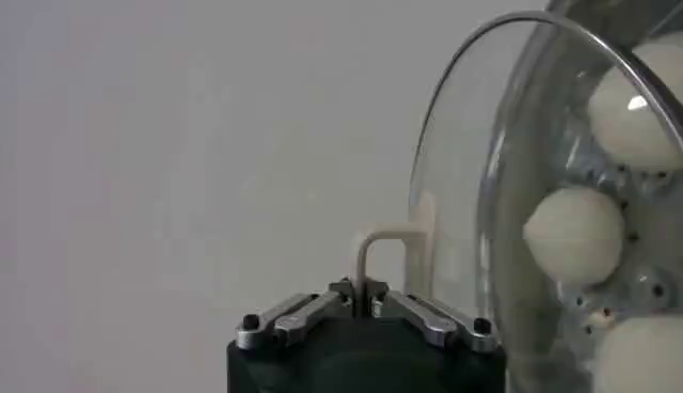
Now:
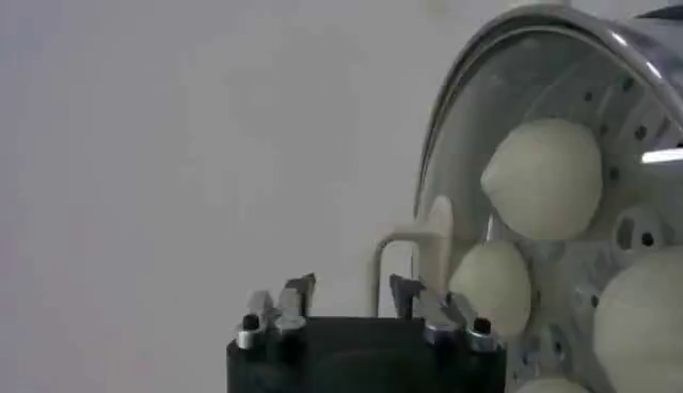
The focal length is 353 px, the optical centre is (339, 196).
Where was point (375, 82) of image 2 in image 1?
[433, 42]
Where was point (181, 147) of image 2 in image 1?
[229, 95]
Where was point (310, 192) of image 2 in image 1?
[355, 151]
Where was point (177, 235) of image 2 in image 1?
[217, 185]
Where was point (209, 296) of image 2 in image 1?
[244, 250]
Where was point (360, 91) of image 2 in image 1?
[417, 50]
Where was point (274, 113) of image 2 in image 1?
[327, 67]
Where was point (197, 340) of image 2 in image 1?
[228, 293]
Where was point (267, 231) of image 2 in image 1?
[308, 188]
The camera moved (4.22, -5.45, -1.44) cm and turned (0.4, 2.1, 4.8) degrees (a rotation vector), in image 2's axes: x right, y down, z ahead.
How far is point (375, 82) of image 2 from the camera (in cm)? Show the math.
Match in image 1: (433, 42)
Lens distortion: small
Without the rotation = (433, 42) rotated by (-0.4, -2.1, -4.8) degrees = (406, 39)
Parallax in y = 39 − 82 = -43 px
Pixels from centre = 39 − 196 = -157 px
Depth = (focal length × move down − pixels from centre × move ahead) ÷ parallax = (353 × (-5.45) − (-157) × (-1.44)) ÷ (-43) = (-1923.85 − 226.08) ÷ (-43) = -2149.93 ÷ (-43) = 50.0 cm
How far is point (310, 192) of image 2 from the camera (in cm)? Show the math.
Match in image 1: (355, 151)
Lens distortion: small
Without the rotation = (355, 151) rotated by (-0.4, -2.1, -4.8) degrees = (338, 153)
Parallax in y = 153 − 192 = -39 px
Pixels from centre = 153 − 196 = -43 px
Depth = (focal length × move down − pixels from centre × move ahead) ÷ parallax = (353 × (-5.45) − (-43) × (-1.44)) ÷ (-39) = (-1923.85 − 61.92) ÷ (-39) = -1985.77 ÷ (-39) = 50.9 cm
